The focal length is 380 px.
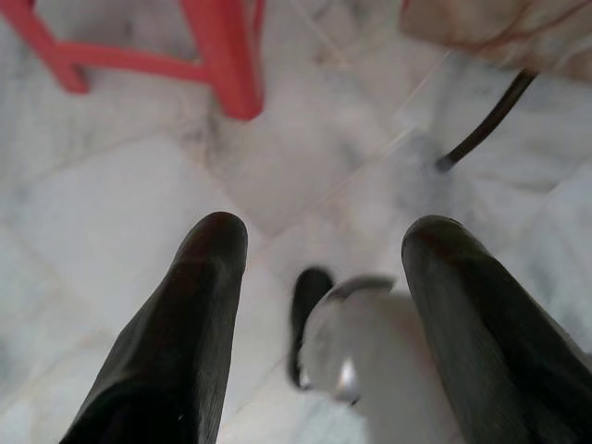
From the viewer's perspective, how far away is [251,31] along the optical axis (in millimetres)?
478

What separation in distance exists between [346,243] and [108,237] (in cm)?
39.4

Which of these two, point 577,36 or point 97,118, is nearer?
point 577,36

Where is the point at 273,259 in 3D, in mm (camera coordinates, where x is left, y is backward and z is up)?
(39, -630, -63)

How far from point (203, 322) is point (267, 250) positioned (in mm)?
570

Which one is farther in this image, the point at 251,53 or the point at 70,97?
the point at 70,97

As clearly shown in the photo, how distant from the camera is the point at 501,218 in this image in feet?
2.20

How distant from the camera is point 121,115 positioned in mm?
631

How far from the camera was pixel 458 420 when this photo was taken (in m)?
0.07

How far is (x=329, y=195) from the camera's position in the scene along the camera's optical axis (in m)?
0.65

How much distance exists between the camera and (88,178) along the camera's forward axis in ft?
2.04

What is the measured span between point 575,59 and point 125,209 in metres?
0.64

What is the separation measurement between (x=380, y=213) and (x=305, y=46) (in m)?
0.32

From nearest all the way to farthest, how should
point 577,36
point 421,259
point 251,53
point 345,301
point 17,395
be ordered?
point 421,259 → point 345,301 → point 577,36 → point 251,53 → point 17,395

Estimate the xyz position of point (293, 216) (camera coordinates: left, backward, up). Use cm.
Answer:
(0.5, -63.8, 0.8)

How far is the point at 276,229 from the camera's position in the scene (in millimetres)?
634

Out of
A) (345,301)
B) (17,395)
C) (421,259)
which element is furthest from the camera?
(17,395)

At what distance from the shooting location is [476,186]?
671mm

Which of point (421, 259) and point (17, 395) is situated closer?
point (421, 259)

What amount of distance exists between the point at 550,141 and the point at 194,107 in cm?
68.4

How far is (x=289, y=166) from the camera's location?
64.4cm

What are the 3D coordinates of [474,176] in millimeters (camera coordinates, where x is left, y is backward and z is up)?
(-322, -673, 82)

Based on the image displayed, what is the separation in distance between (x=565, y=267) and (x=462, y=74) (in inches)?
15.72
